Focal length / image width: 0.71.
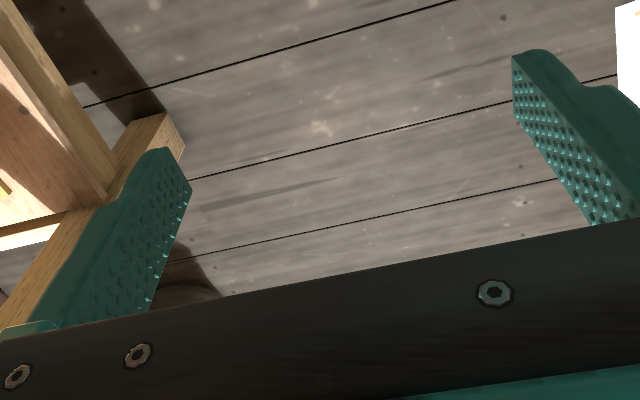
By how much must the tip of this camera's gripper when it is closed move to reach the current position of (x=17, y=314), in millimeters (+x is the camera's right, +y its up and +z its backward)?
(-302, -135, -301)

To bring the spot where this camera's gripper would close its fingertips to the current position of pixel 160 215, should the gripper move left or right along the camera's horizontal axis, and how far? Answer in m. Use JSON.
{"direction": "left", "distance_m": 0.053}

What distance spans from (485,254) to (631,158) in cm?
4.6

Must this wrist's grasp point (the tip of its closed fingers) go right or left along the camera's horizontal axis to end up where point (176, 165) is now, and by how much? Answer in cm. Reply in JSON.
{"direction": "left", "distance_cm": 5.4}

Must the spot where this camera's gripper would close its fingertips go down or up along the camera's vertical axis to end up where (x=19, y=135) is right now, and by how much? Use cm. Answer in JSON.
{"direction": "up", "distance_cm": 5.0}

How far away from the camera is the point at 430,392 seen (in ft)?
0.174

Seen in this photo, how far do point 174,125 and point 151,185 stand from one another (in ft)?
2.264

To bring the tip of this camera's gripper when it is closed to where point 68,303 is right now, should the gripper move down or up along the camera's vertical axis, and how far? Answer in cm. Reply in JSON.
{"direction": "down", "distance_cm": 4.6}

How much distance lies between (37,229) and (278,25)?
0.447m

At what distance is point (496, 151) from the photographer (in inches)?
32.24

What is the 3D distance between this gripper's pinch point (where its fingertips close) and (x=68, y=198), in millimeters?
535

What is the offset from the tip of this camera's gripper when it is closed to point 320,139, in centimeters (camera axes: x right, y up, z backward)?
(-0.4, 8.3, -65.6)

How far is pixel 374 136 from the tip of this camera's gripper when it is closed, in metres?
0.663

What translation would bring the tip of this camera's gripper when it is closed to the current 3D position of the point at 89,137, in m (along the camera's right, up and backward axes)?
(-0.303, 0.058, -0.444)

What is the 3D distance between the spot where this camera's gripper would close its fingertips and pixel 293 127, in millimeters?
652

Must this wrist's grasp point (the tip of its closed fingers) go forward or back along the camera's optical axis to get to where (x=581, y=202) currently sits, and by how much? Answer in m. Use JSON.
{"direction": "back", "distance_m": 0.047}

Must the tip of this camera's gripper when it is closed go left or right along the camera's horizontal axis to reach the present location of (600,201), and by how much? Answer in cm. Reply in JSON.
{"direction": "right", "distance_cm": 5.3}

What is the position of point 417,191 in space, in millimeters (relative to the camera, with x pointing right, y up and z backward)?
(185, 16, -874)

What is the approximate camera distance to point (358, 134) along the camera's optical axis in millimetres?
800

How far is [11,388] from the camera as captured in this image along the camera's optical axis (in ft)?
0.227
